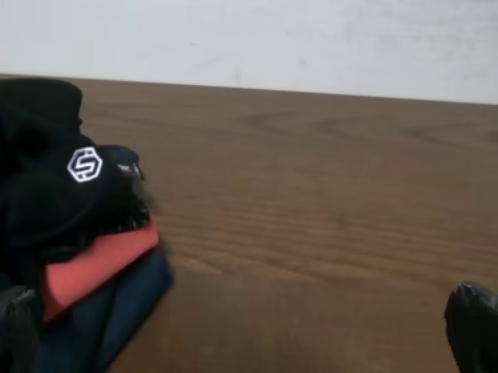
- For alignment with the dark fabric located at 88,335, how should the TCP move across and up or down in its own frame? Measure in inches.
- 3.2 inches left / 4.4 inches down.
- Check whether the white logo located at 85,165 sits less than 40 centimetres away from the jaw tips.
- Yep.
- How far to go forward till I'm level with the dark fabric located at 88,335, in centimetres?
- 8.9 centimetres.
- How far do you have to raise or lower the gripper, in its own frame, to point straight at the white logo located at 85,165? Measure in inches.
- 1.4 inches down.
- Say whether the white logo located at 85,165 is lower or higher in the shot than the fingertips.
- Higher.
